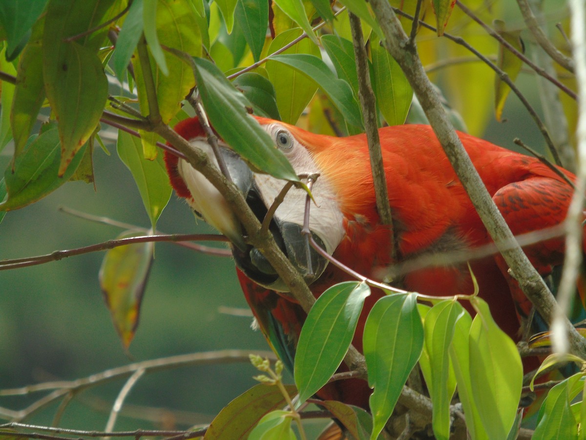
[request] Pixel (338,195) or the brown branch @ (371,123), which one's closer?
[reply] brown branch @ (371,123)
[request] Of the drooping leaf @ (238,122) and pixel (293,242), which lies nearer to the camera?
[reply] drooping leaf @ (238,122)
[request] So how far is the drooping leaf @ (238,122) from the brown branch @ (371,123) in millimeters? Roughly is fine. Digits only.
[reply] 141
[request] Estimate the distance from the camera to pixel (75,59). I need it in millimeters. Roughly is fine. Digits only.
[reply] 455
[request] Quick check: how far is pixel (338,195) from pixel (293,242) in millimeters? Roughly is fine. Digits only.
[reply] 74
[request] Estimate depth: pixel (250,6). I need it in millimeters. Roughly is fine. Digits only.
[reply] 575
